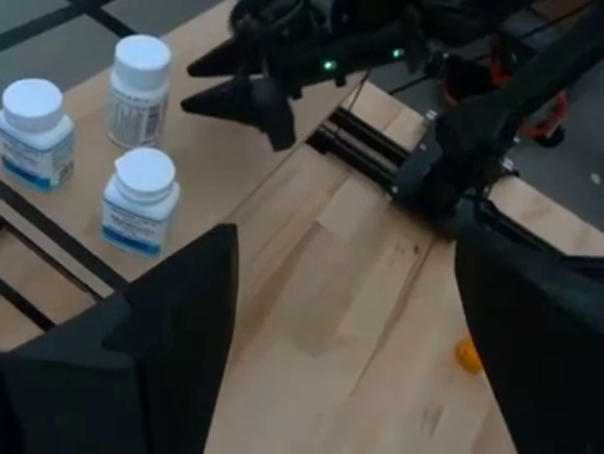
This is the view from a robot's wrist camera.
Estimate the white bottle at (142,192)'s real width, not how big it looks in the image. [m] No need to be exact.

Around 0.05 m

How far does the camera sit from the white bottle at (142,192) (m)? No need to be exact.

Around 0.36 m

What depth does the camera see the white-capped medicine bottle at (35,126) at (m)? No need to be exact.

Around 0.38 m

